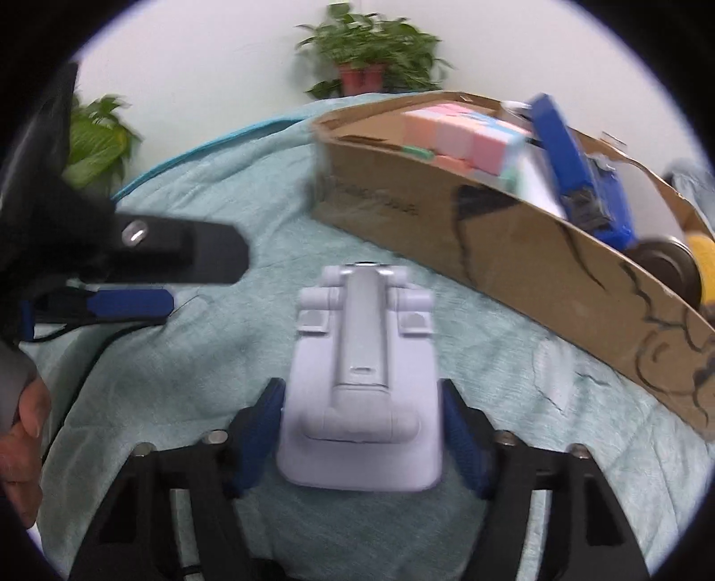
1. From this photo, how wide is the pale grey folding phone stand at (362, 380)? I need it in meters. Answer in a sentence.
Side to side, the width of the pale grey folding phone stand at (362, 380) is about 0.063 meters.
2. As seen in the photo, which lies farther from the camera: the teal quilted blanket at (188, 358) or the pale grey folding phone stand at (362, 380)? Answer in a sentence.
Of the teal quilted blanket at (188, 358) and the pale grey folding phone stand at (362, 380), the camera is farther from the teal quilted blanket.
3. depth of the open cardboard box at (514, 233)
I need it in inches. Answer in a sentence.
The distance from the camera to the open cardboard box at (514, 233) is 4.3 inches.
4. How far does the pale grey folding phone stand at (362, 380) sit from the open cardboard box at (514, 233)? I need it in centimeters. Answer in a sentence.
Measured point to point, the open cardboard box at (514, 233) and the pale grey folding phone stand at (362, 380) are 9.6 centimeters apart.
